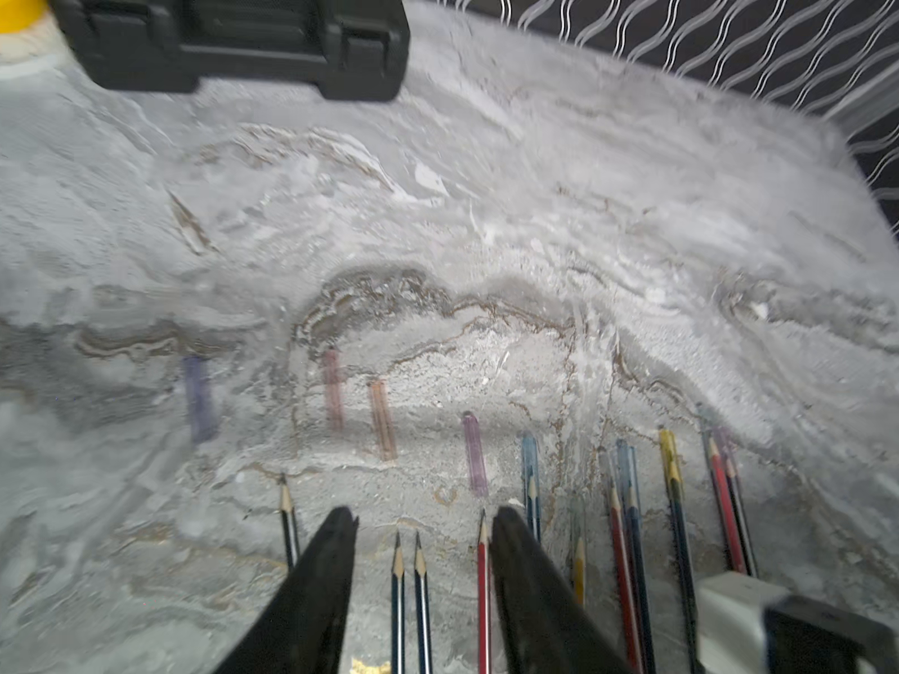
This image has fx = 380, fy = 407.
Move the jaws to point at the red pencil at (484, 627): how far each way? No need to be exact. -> I'd say 35 mm to the right and 160 mm down.
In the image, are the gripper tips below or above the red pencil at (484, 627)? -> The gripper tips appear above the red pencil at (484, 627) in the image.
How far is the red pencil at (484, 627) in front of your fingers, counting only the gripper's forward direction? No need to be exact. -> Looks like 58 mm.
